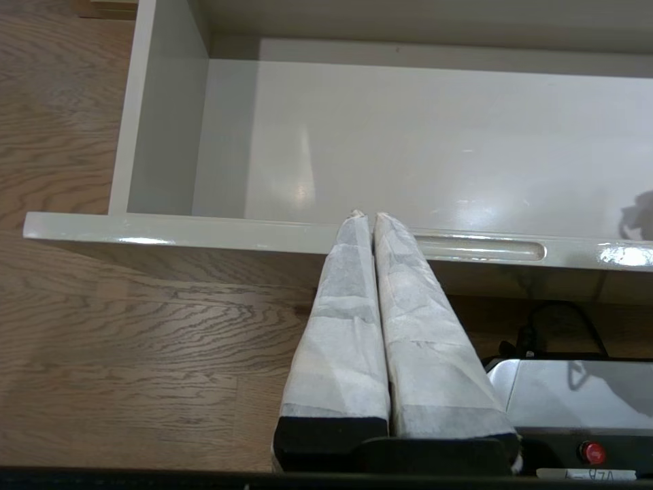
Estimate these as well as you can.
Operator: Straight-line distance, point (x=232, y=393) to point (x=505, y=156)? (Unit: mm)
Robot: About 644 mm apart.
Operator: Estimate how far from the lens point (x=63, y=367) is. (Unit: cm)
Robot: Depth: 88 cm.
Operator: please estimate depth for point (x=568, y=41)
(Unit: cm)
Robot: 53 cm.
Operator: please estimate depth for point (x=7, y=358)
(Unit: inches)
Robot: 35 in from the camera.
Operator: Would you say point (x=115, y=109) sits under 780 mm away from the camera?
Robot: Nope
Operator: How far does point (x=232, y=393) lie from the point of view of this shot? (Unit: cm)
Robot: I'd say 85 cm.
